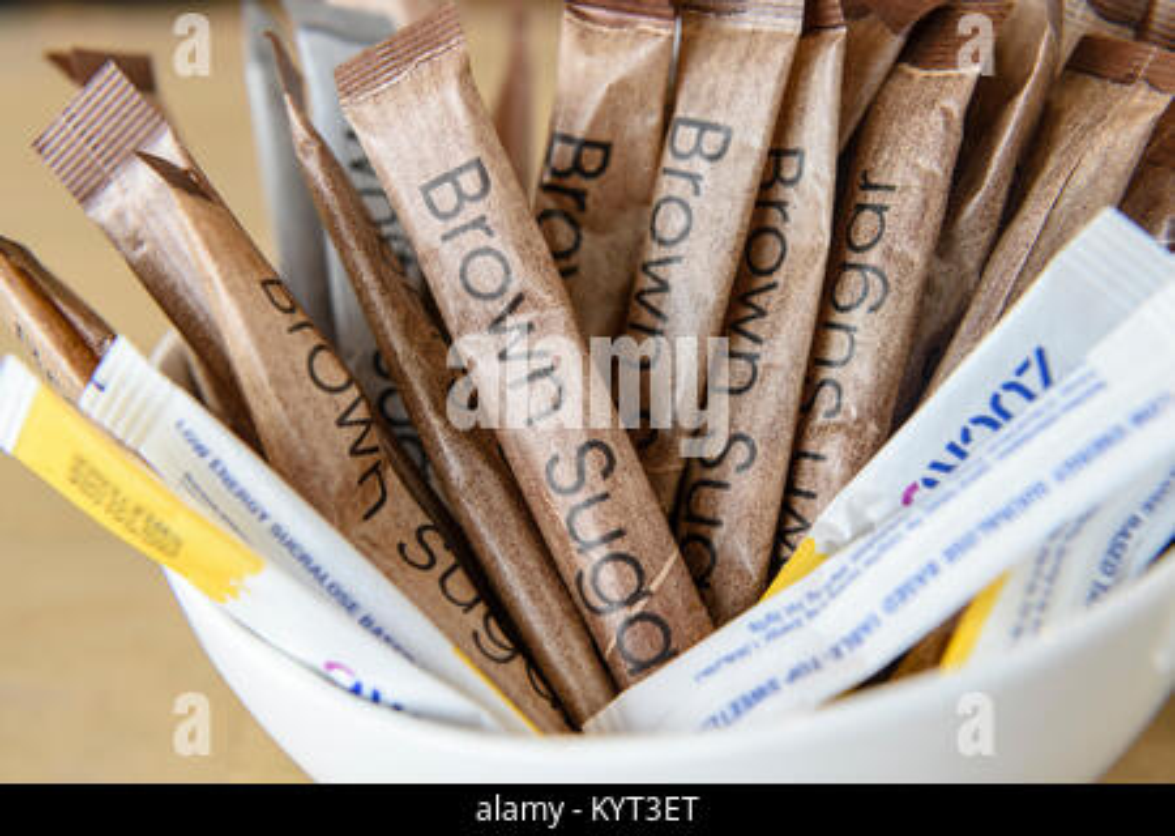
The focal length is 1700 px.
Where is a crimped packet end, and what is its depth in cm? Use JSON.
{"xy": [97, 131], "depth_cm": 23.8}
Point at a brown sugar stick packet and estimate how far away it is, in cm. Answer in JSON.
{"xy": [450, 442], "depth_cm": 24.0}
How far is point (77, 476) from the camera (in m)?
0.210
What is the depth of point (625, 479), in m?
0.231
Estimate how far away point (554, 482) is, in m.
0.230
